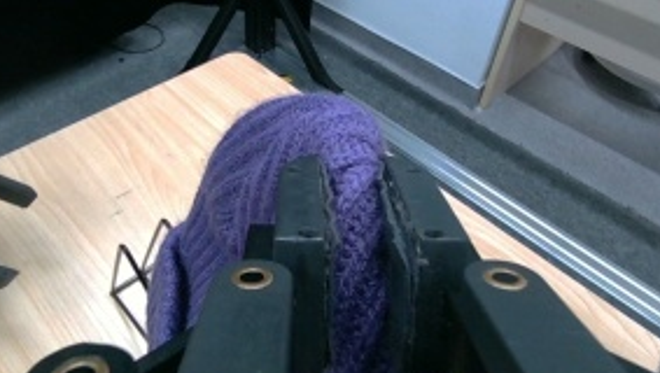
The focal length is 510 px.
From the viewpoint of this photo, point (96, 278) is 49 centimetres away.
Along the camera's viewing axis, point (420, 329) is 8 centimetres out.
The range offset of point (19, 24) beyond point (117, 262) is 89 centimetres.
